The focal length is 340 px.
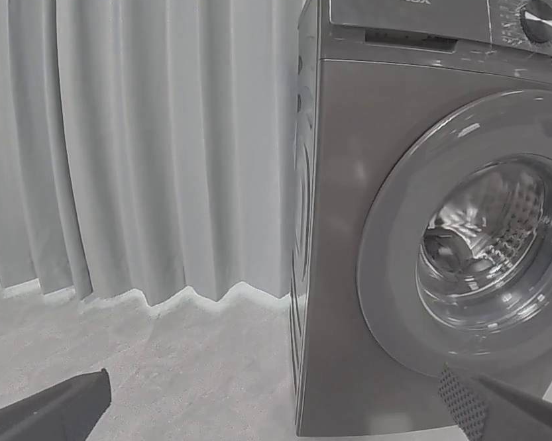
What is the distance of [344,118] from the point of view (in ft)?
1.345

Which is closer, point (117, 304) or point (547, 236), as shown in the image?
point (547, 236)

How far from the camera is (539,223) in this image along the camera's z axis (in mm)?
541

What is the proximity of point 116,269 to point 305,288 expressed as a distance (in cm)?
79.1

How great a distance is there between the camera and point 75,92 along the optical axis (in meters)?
0.820

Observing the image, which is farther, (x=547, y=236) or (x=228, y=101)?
(x=228, y=101)

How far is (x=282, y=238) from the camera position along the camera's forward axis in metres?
1.033

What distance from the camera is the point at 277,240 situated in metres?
1.042

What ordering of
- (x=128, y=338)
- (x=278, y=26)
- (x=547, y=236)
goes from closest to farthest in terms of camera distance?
(x=547, y=236)
(x=278, y=26)
(x=128, y=338)

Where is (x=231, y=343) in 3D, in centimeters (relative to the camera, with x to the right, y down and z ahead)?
(-12.5, 35.2, 95.0)

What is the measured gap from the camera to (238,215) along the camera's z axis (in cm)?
104.9

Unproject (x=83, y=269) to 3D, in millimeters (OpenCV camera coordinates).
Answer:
(-625, 164, 1023)

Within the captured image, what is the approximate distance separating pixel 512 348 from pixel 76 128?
1.172m

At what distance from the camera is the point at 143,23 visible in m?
0.794

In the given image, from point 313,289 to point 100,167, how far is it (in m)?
0.770

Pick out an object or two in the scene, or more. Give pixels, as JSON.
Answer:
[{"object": "machine", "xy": [454, 198]}]

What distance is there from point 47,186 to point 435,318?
3.591ft

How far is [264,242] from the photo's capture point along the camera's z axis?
1057 mm
